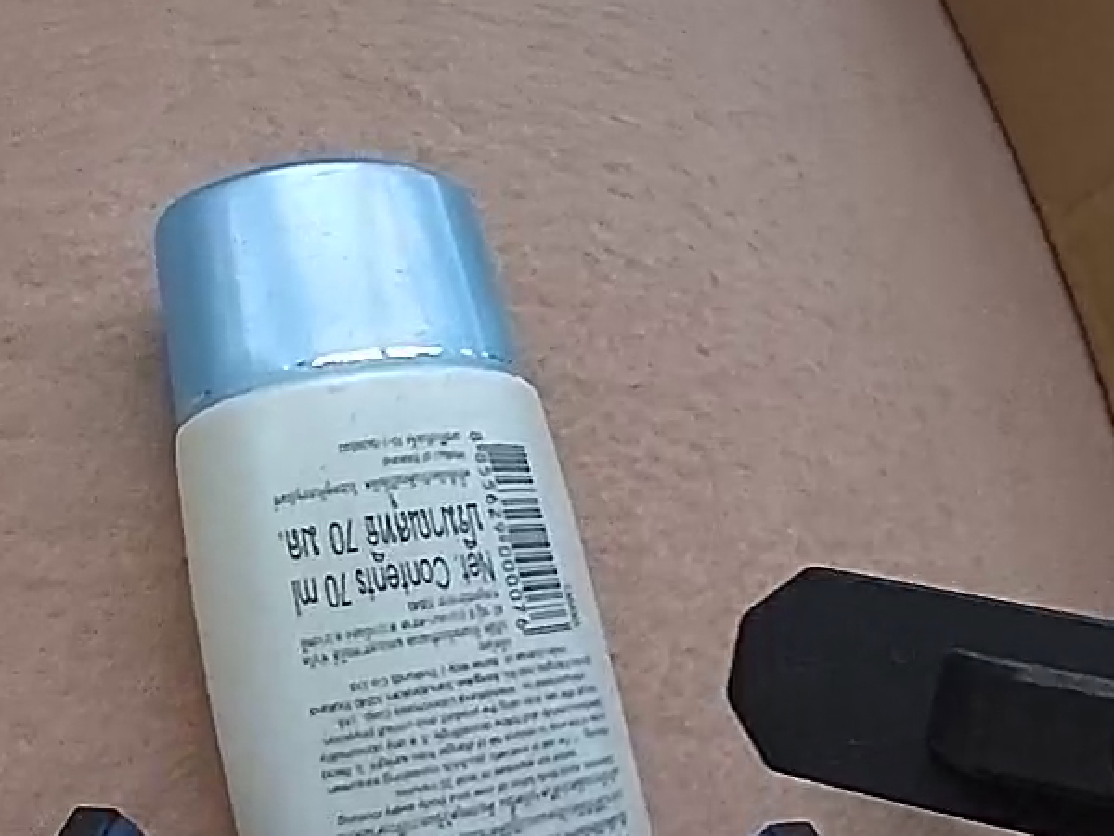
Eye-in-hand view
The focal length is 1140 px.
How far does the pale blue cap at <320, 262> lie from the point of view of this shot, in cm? 12.7
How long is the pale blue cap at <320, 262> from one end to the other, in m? 0.040
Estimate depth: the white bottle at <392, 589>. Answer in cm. 11.6
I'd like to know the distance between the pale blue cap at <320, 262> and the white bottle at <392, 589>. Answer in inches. 1.5
